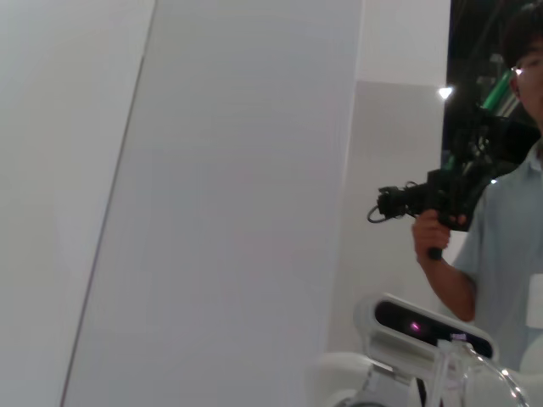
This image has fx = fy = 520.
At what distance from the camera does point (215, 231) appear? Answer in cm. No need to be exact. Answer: 88
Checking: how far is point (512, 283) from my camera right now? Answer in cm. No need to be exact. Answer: 112
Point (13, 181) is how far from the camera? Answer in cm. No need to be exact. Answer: 62
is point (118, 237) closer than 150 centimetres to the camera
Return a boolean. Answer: true
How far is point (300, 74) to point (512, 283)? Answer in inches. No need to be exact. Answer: 25
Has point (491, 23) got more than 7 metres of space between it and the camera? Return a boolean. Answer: false
